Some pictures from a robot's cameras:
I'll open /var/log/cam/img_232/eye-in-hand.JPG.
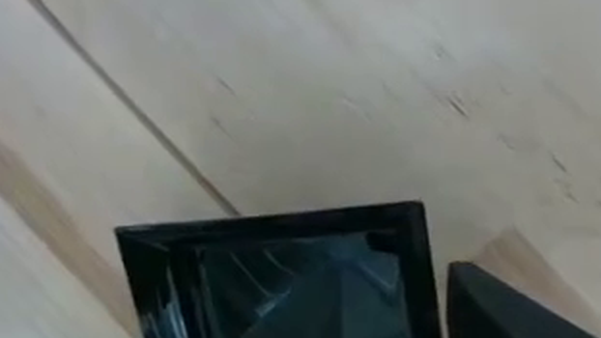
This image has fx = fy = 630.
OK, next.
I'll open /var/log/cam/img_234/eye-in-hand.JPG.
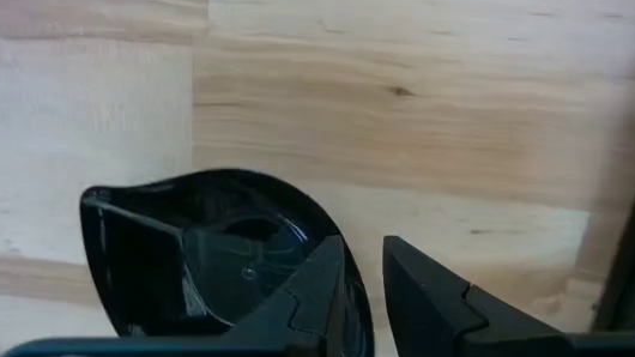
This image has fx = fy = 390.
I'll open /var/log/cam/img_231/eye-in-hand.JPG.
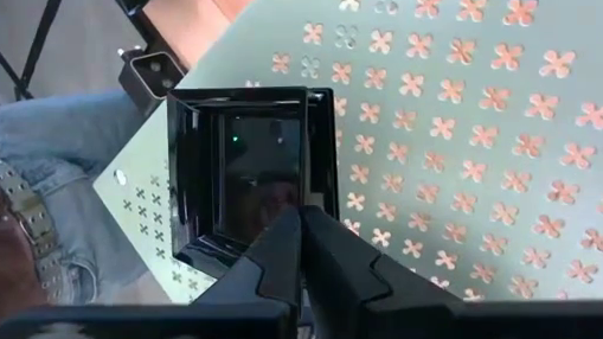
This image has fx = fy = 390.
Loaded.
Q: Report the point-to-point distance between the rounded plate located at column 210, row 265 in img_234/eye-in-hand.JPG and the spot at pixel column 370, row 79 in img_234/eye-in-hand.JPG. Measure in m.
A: 0.079m
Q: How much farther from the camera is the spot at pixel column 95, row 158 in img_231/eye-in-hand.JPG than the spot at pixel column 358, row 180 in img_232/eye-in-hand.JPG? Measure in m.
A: 0.440m
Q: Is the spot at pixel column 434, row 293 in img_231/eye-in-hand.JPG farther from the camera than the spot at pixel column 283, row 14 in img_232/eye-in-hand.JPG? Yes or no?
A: No
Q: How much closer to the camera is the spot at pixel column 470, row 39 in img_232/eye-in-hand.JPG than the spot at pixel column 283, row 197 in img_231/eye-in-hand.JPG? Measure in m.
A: 0.027m
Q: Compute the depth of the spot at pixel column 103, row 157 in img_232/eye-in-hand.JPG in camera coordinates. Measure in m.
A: 0.146m
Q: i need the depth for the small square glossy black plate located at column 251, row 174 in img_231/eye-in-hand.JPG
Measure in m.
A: 0.141m
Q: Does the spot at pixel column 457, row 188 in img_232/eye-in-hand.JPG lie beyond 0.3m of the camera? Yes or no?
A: No
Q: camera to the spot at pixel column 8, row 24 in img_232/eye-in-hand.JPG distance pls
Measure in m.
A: 0.146m
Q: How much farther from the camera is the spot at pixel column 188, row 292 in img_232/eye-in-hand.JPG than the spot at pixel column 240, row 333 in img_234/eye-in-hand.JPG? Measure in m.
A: 0.071m
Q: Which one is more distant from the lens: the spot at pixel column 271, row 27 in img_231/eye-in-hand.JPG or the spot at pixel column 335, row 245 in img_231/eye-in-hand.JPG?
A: The spot at pixel column 271, row 27 in img_231/eye-in-hand.JPG
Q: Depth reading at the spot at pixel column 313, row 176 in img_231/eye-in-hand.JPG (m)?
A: 0.130m
